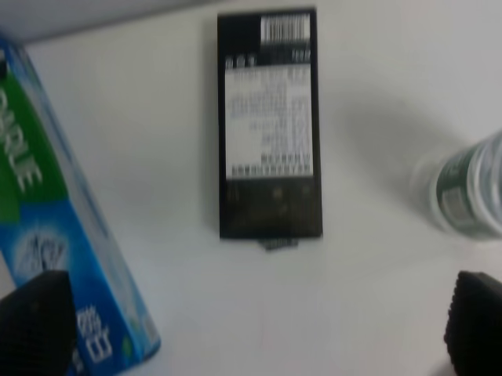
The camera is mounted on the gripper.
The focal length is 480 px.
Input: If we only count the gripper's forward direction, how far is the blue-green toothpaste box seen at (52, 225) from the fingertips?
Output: About 176 millimeters
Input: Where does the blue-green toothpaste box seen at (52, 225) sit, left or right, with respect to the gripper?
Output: Left
